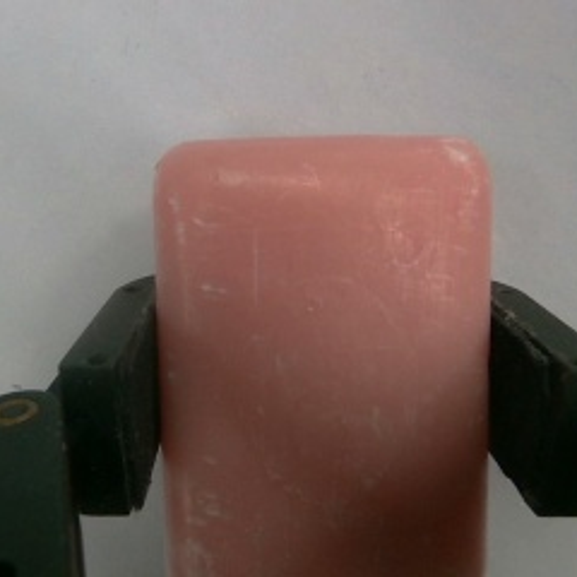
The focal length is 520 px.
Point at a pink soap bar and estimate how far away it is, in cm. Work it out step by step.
Position in the image: (325, 232)
Edge pixels: (162, 357), (486, 357)
Size in pixels = 486 - 162 = 324 px
Actual size ≈ 4.5 cm
Distance from the camera = focal length × actual size / size in pixels = 520 × 4.5 / 324 = 7.2 cm
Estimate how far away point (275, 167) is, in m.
0.068
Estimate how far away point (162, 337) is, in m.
0.073
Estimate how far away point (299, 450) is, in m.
0.070
